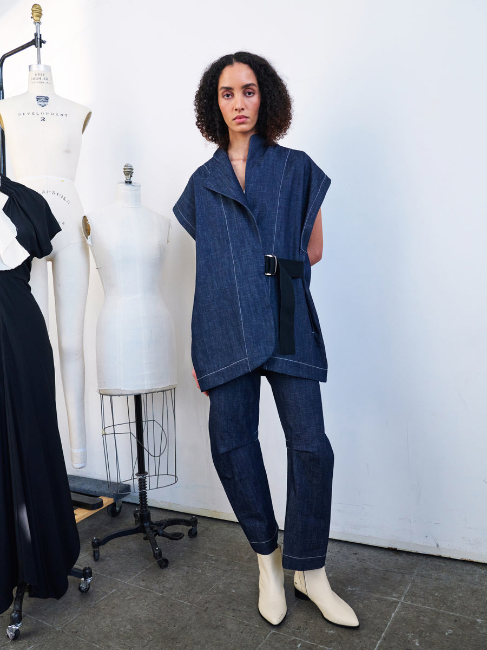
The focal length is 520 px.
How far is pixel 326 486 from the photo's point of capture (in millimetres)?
1492

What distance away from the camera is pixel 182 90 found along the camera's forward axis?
2.38 metres

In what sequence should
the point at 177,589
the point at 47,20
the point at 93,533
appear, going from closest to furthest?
1. the point at 177,589
2. the point at 93,533
3. the point at 47,20

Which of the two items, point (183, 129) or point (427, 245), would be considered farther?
point (183, 129)

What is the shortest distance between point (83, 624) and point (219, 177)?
1.41 m

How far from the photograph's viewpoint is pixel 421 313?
6.29 feet

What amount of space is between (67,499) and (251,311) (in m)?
0.87

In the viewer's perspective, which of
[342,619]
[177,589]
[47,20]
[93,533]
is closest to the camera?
[342,619]

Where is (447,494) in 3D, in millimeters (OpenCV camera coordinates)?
(735, 610, 1890)

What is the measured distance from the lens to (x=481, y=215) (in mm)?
1791

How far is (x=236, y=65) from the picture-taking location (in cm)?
154

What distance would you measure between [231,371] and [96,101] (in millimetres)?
1852

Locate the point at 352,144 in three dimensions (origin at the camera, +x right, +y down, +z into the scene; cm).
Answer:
(42, -69, 201)

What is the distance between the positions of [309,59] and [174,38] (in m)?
0.71

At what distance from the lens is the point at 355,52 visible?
6.41ft

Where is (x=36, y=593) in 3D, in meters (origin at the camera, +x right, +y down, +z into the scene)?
(-0.62, 0.81, 1.58)

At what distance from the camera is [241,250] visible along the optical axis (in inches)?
58.9

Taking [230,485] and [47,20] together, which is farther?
[47,20]

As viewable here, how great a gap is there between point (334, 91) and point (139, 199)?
2.81 ft

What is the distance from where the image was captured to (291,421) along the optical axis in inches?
59.4

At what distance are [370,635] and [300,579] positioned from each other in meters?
0.24

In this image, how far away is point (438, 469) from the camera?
1.91m

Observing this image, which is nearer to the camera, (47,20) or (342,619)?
(342,619)
